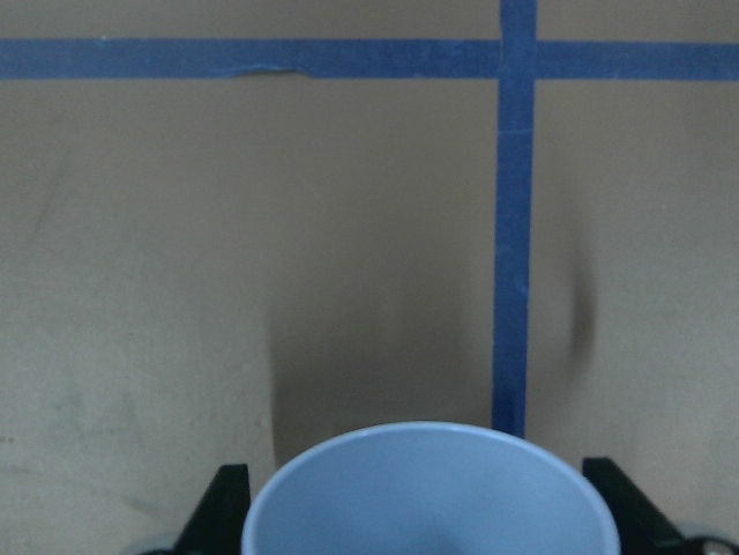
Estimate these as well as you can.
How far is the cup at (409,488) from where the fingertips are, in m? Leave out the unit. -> 0.013
